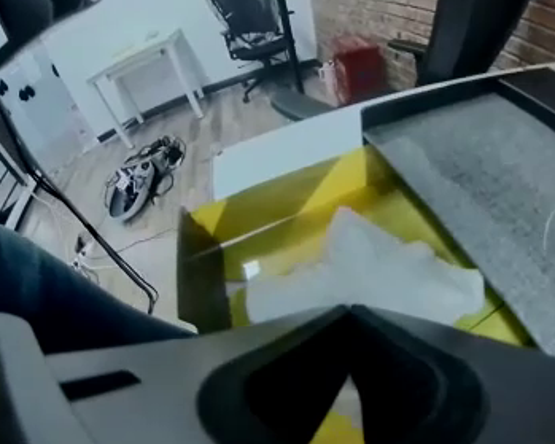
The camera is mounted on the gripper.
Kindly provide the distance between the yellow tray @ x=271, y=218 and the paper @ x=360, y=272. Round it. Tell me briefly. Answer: Estimated: 9 cm.
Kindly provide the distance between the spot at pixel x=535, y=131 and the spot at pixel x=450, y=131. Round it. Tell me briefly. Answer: Estimated: 7 cm.
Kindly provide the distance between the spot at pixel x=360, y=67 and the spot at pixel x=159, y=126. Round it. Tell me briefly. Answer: Estimated: 194 cm.
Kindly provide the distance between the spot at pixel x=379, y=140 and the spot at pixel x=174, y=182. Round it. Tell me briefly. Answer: Estimated: 165 cm.
